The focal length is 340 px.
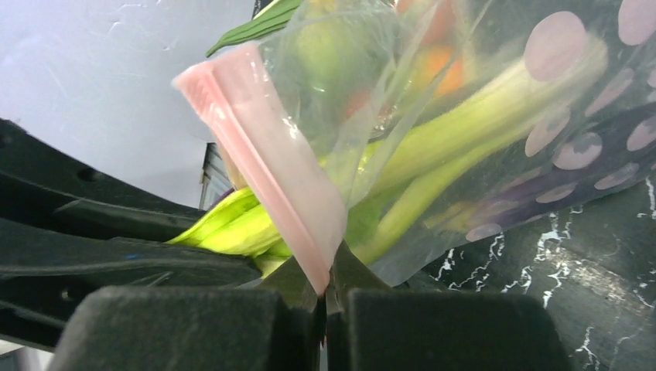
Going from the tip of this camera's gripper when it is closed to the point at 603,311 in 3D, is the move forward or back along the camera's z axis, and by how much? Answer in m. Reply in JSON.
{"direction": "forward", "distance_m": 0.142}

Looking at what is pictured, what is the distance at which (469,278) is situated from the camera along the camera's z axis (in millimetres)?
369

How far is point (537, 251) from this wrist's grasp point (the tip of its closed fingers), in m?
0.27

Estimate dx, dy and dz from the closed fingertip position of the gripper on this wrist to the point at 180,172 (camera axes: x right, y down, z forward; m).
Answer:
(-0.315, -0.054, 0.567)

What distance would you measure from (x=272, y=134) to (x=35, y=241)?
0.337ft

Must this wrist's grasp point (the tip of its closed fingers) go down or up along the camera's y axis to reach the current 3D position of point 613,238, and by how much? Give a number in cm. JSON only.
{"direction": "down", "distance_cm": 2.4}

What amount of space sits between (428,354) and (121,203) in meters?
0.15

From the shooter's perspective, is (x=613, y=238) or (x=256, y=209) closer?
(x=256, y=209)

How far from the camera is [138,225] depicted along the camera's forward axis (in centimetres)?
14.1

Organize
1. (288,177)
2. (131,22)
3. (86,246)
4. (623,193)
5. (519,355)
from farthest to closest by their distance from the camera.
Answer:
(131,22), (623,193), (86,246), (288,177), (519,355)

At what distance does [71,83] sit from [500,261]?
655mm

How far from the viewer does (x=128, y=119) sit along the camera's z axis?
60.0cm

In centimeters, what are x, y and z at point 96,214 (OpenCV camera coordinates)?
(-9.6, 1.1, 13.7)

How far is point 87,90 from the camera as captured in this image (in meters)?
0.54

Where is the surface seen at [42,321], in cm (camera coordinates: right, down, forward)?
(-11.5, 5.3, 13.3)

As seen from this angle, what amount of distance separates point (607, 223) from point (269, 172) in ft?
1.07

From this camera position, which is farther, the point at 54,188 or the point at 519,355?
the point at 54,188

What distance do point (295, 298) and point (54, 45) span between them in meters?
0.62

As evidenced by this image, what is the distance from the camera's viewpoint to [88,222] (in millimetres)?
138

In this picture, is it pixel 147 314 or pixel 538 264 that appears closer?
pixel 147 314

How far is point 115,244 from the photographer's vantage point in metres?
0.13

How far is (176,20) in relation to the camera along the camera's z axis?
57.8cm

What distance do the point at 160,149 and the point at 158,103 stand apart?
9.4cm

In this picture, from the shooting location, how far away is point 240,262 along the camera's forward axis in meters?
0.14

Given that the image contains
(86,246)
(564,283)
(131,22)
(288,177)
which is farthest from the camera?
(131,22)

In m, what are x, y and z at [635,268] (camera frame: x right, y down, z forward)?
(0.256, 0.066, 0.277)

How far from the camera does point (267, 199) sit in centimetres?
8.8
